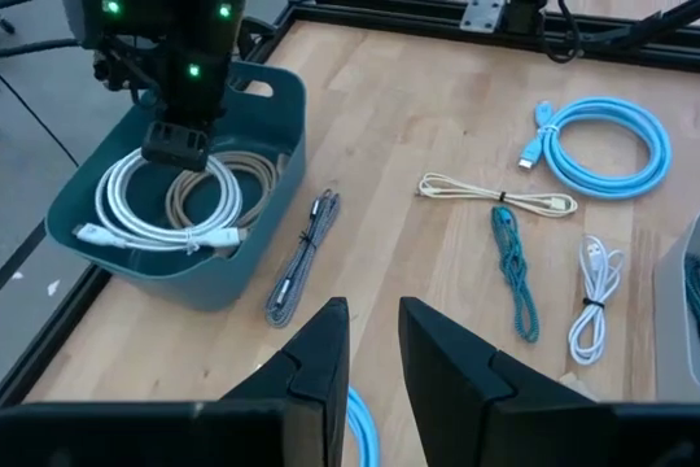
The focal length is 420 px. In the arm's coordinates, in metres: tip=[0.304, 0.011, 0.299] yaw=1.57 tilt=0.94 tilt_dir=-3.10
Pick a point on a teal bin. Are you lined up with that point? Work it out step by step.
Teal bin: pixel (200, 279)
Spot straight below the gripper: (367, 453)
Error right in the picture ≈ -0.141 m
Error up in the picture ≈ 0.131 m
Picture right, in the arm's axes = (cos(yaw), sin(yaw)) = (cos(1.57), sin(1.57)) = (0.001, 1.000)
Picture up, in the arm's axes = (-sin(yaw), cos(yaw)) = (-1.000, 0.001)
Move = error right × picture right + error up × picture up = -0.141 × (0.001, 1.000) + 0.131 × (-1.000, 0.001) = (-0.131, -0.141) m
Goal = tip + move = (0.304, 0.011) + (-0.131, -0.141) = (0.173, -0.130) m
Length of the move = √((-0.131)² + (-0.141)²) = 0.192 m
Lined up (within 0.02 m)? 0.192 ≥ 0.02, so no
